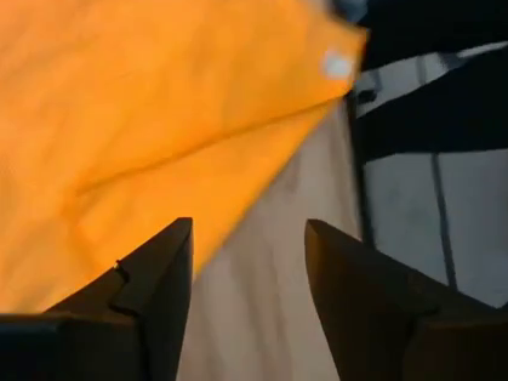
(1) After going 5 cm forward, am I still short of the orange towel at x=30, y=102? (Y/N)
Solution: Y.
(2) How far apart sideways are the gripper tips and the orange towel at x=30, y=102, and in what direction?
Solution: Looks like 10.7 cm to the left.
